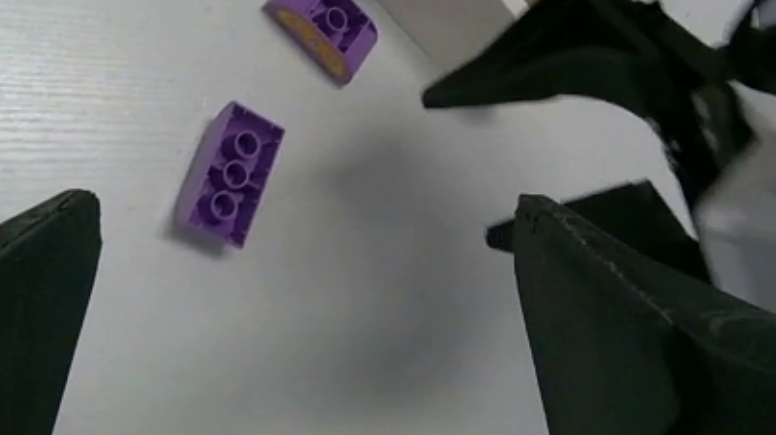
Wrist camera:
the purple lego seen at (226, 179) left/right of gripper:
left
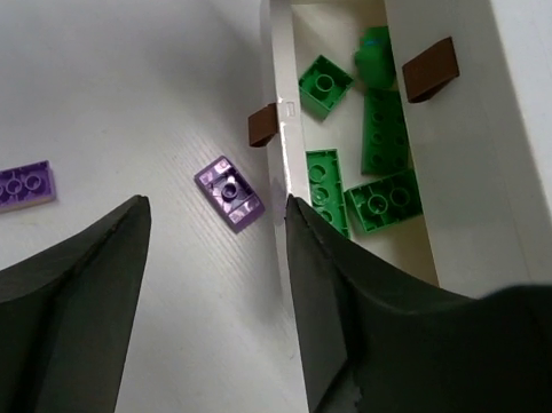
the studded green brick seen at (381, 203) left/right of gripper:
right
